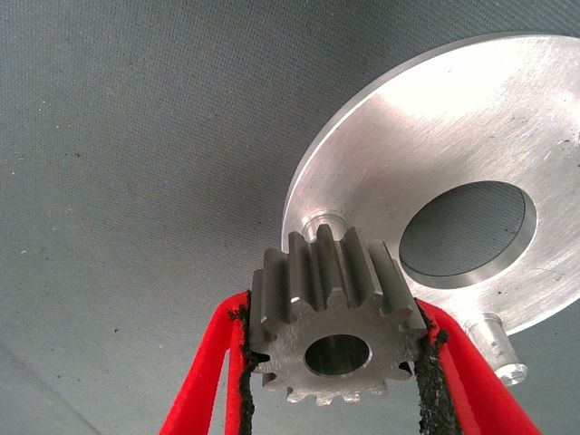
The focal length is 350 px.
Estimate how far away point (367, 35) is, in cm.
9.4
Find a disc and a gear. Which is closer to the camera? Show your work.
Disc: at (484, 108), depth ≈ 10.2 cm
Gear: at (337, 323), depth ≈ 7.4 cm
Comparison: 7.4 < 10.2
Closer: gear
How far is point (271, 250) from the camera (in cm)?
9.3
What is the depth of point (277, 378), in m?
0.084
